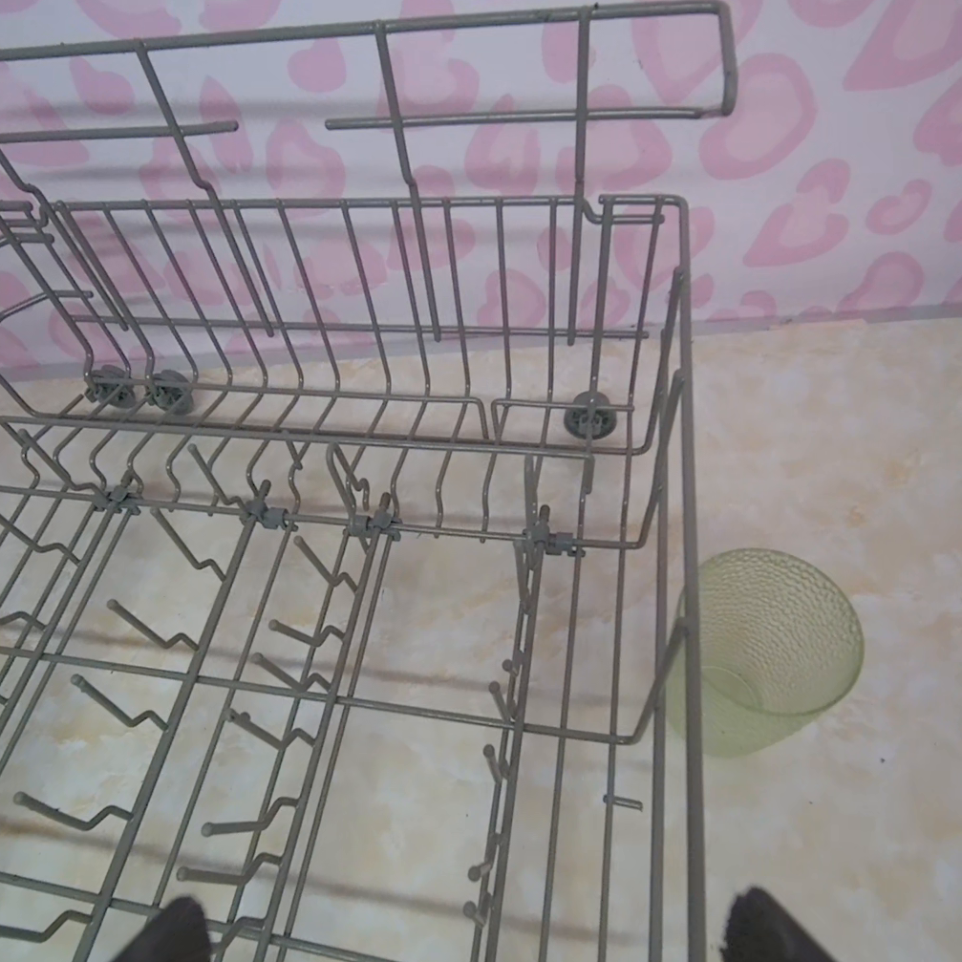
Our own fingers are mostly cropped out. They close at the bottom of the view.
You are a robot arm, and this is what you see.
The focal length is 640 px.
For the fingers to line up with the dimpled green tumbler, the hand should shift 0.163 metres right.
The dimpled green tumbler lies at roughly 0.319 metres from the camera.
